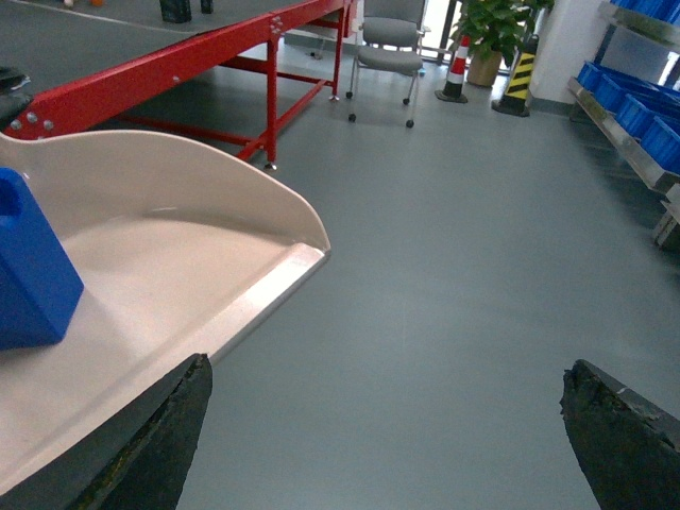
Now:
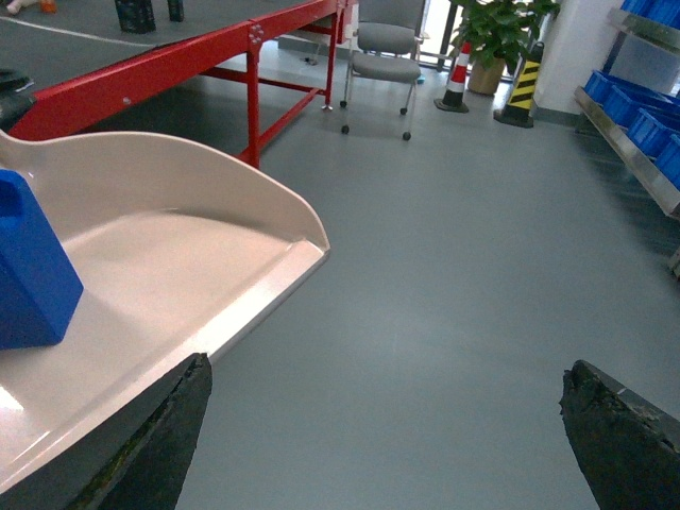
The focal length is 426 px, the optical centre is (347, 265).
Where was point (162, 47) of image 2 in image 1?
[200, 34]
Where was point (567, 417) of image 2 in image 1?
on the gripper
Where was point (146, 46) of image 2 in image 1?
[187, 33]
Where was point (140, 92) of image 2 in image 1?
[185, 73]
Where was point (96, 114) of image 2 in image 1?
[152, 89]
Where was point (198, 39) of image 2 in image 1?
[229, 28]
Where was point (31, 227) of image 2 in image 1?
on the gripper
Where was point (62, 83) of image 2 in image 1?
[128, 62]
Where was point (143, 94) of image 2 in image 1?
[188, 74]
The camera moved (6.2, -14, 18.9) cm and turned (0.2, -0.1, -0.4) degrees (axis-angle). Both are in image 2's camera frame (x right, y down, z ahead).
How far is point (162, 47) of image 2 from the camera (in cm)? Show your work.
Match in image 1: (200, 34)
Lens distortion: small
Without the rotation = (200, 34) rotated by (-0.2, 0.1, 0.4) degrees = (203, 35)
Shift in x = 203 − 162 = 41 px
Pixels from centre = 203 − 347 = -144 px
Depth = (focal length × move right − pixels from centre × move ahead) / shift = (426 × 6.2 − (-144) × 18.9) / 41 = (2641.2 − (-2721.6)) / 41 = 5362.8 / 41 = 130.8 cm
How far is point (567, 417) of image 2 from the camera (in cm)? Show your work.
Match in image 1: it moves with the camera, so can't triangulate
Depth ≈ 9.6 cm
